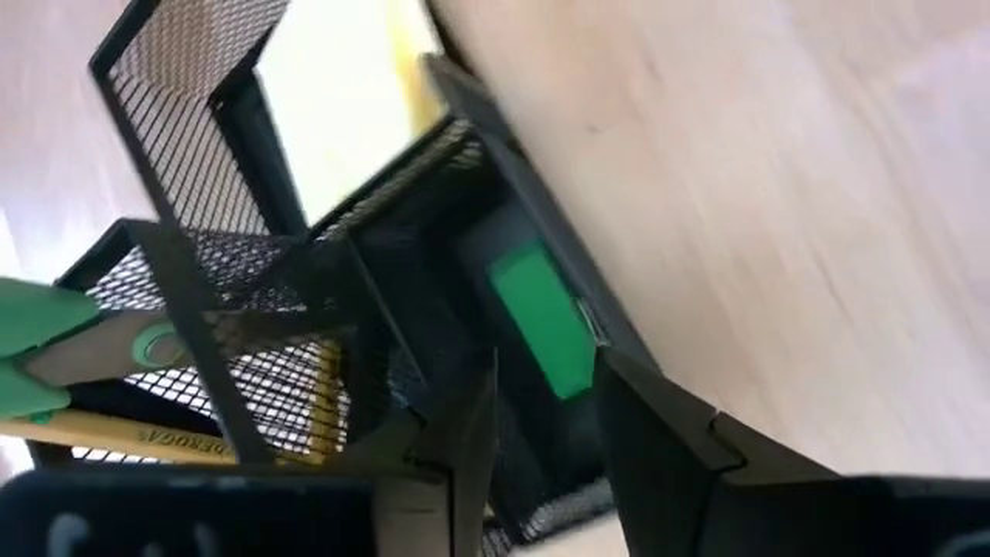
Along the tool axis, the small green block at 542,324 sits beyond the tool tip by 45 mm.
